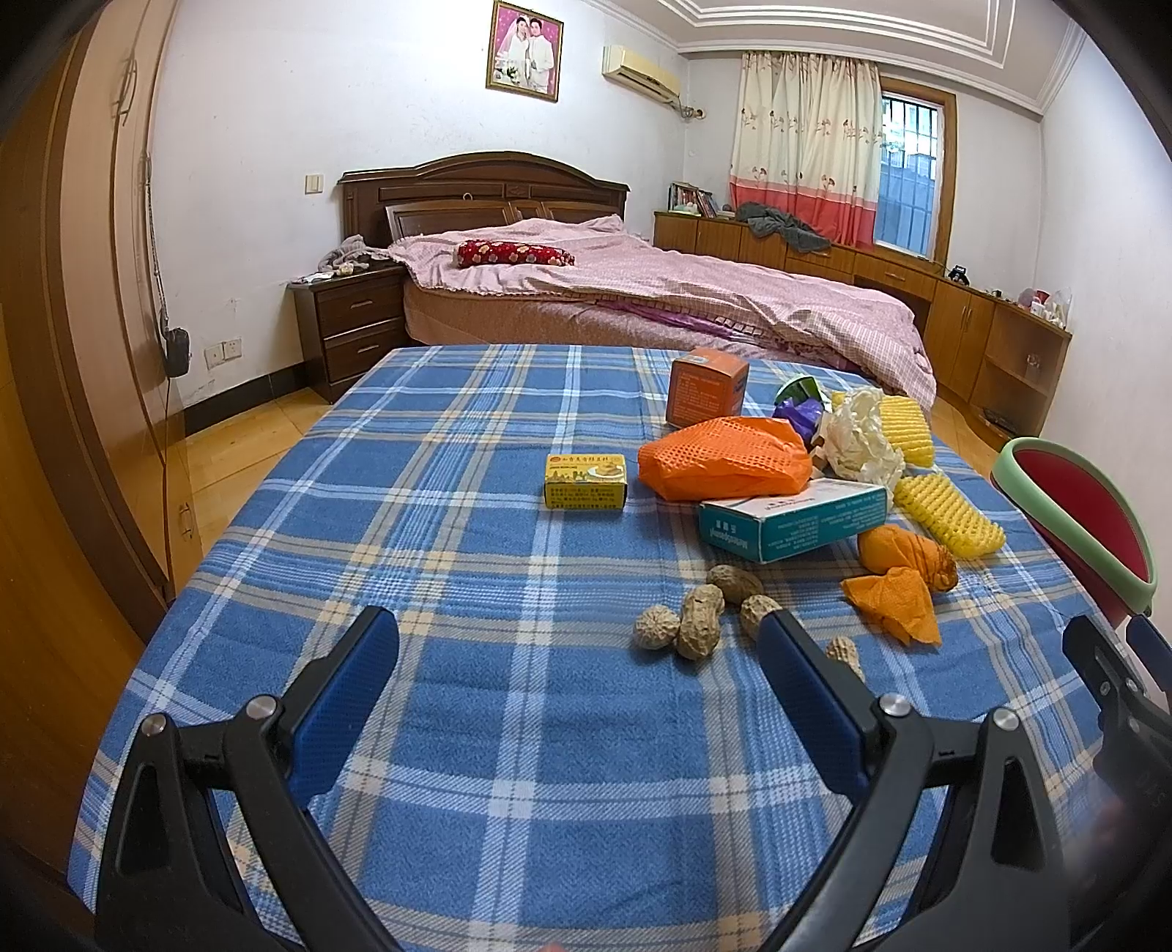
Query: Is the small yellow box @ <584, 480> small enough across to fit a 2.4 cm opening? (Y/N)
Result: N.
Query: Between the orange box @ <707, 389> and the teal carton, which is nearer the lens?
Result: The teal carton.
